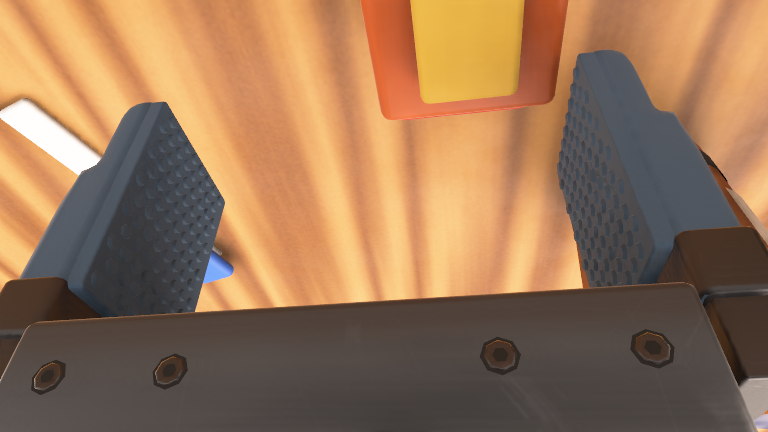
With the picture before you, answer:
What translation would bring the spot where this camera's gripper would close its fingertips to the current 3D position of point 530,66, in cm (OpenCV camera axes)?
(3.6, -1.5, -1.3)

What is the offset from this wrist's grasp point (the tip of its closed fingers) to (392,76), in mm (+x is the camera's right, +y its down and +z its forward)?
(4, -13, -11)

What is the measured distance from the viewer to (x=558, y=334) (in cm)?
6.3

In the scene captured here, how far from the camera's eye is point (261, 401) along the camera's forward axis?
6.3 centimetres

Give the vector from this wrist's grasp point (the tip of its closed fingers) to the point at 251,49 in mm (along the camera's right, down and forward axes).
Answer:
(-46, -41, 56)

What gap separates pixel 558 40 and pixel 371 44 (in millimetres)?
42

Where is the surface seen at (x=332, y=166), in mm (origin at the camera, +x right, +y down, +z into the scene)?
(-24, -23, 232)

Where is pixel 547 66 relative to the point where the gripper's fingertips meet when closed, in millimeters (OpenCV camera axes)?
(40, -15, -13)

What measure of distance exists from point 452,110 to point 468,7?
0.033 metres

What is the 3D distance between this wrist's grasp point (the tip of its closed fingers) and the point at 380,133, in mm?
88

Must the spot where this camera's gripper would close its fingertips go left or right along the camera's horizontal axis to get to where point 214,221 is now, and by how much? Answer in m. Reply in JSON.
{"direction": "left", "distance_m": 0.045}

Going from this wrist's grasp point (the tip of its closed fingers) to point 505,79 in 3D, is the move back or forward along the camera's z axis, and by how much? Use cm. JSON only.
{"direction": "back", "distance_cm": 2.0}

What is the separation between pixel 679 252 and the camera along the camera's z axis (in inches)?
2.96

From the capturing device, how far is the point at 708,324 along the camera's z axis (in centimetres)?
6.1

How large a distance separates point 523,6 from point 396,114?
0.041 meters

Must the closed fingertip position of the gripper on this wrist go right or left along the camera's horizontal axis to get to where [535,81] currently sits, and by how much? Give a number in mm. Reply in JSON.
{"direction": "right", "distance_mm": 38}

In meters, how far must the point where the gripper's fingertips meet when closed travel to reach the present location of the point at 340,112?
0.082

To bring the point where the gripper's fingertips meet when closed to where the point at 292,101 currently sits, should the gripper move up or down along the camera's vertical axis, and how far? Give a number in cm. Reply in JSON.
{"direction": "up", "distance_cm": 2.6}

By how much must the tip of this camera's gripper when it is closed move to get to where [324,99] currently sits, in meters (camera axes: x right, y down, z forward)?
(-0.021, -0.027, 0.073)

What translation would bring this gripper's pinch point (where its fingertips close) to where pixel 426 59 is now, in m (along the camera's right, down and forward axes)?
(0.011, -0.013, -0.023)
